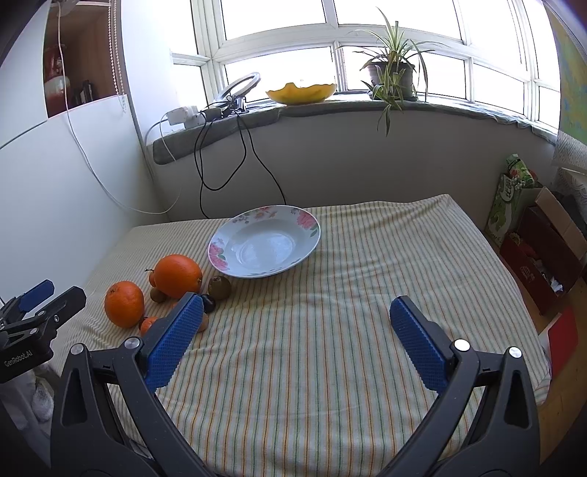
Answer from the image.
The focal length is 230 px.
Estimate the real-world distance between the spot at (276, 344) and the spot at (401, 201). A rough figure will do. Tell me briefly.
~57 centimetres
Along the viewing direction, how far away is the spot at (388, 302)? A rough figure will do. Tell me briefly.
About 24 centimetres.
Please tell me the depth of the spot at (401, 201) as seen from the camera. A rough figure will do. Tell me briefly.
Around 62 centimetres.
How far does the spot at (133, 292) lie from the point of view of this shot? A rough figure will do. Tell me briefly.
The depth is 26 centimetres.
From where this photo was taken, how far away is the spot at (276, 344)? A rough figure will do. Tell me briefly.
About 22 centimetres.
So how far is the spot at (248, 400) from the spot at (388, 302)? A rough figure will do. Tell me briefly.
It's about 19 centimetres.
